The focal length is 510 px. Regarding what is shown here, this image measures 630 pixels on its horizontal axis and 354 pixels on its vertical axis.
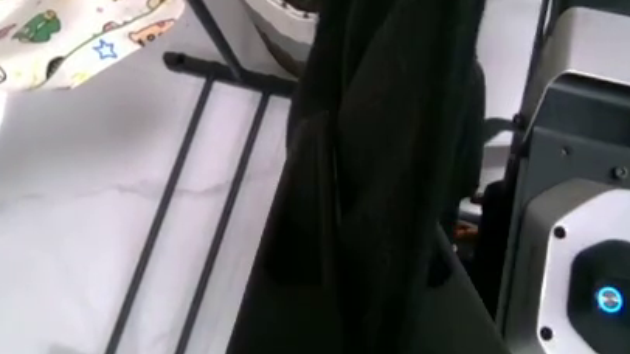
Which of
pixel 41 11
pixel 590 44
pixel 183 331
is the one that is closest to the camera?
pixel 590 44

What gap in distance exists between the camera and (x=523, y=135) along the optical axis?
0.351 m

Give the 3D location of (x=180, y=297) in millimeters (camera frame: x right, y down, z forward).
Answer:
(-273, 244, 1029)

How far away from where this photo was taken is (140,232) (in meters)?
1.070

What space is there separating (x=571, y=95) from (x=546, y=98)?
15 millimetres

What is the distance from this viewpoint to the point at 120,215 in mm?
1082

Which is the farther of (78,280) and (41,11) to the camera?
(78,280)

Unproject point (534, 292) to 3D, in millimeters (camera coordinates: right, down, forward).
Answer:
(130, 68, 308)

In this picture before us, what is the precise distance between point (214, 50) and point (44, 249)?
580mm

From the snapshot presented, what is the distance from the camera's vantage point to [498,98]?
107.1 centimetres

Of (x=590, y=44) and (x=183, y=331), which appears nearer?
(x=590, y=44)

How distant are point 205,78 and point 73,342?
0.622m

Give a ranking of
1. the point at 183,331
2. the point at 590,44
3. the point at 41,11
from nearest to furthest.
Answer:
1. the point at 590,44
2. the point at 41,11
3. the point at 183,331

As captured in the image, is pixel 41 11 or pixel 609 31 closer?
pixel 609 31

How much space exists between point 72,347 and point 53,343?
0.137ft

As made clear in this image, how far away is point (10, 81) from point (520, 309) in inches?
19.90

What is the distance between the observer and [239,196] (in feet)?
3.515

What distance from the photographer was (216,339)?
100.7 centimetres

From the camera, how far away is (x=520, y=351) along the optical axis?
0.310m

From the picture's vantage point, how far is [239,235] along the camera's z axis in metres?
1.051

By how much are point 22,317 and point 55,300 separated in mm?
77

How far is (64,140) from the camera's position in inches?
44.50

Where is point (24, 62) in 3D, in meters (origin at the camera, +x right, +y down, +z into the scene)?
(-0.303, -0.118, 0.502)
